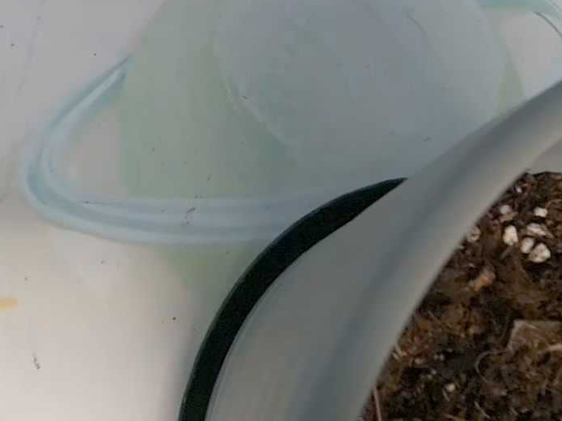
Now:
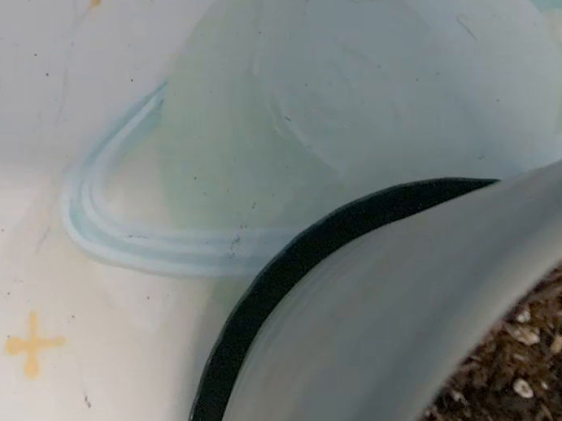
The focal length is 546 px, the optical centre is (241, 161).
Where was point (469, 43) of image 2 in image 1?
[417, 35]
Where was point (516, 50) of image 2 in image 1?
[461, 43]
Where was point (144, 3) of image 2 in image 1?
out of view
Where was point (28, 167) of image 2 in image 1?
out of view
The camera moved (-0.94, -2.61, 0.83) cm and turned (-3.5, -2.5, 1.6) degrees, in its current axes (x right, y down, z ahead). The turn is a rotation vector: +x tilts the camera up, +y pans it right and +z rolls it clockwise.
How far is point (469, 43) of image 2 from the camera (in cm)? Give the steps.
Same point in image 1: (417, 35)
Lens distortion: small, but non-square pixels can throw off triangulation
Depth by eye: about 25.7 cm
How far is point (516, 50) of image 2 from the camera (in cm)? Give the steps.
Same point in image 1: (461, 43)
Lens distortion: small, but non-square pixels can throw off triangulation
Depth by eye: about 25.8 cm
